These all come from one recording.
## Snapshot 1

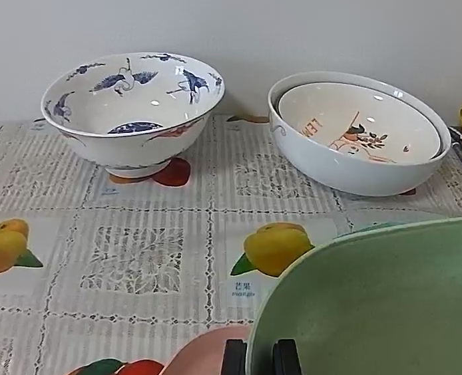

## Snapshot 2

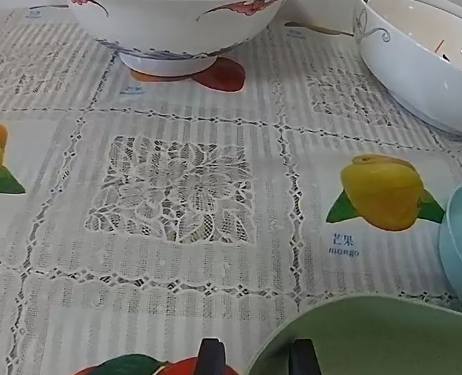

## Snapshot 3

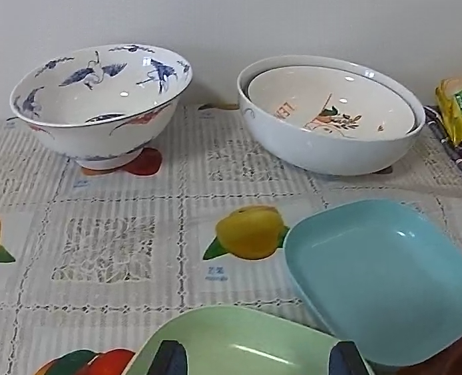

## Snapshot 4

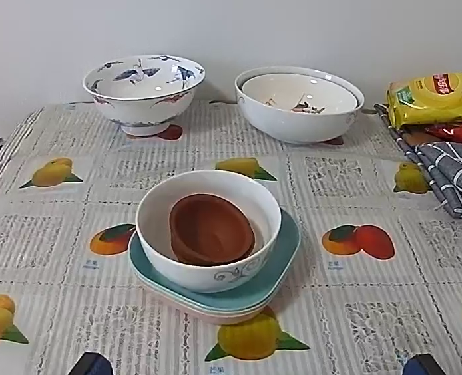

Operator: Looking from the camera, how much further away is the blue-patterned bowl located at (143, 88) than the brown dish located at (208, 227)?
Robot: 12.1 inches.
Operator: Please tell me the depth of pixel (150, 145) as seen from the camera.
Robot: 22.6 inches.
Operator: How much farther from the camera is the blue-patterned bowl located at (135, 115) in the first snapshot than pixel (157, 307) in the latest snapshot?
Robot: 4.1 inches.
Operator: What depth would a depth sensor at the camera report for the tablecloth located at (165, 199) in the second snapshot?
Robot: 8.1 inches.
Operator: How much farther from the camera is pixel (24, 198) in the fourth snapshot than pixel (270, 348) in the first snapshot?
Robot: 14.0 inches.
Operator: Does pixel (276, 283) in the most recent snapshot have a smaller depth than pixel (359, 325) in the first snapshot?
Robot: No.
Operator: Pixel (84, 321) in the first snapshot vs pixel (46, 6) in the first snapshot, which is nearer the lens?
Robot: Pixel (84, 321) in the first snapshot.
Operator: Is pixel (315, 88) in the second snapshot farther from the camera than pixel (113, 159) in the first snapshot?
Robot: No.
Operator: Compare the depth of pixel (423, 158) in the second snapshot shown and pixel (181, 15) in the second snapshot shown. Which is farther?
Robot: Pixel (423, 158) in the second snapshot shown.
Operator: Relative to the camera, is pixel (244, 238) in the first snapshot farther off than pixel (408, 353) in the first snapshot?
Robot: Yes.
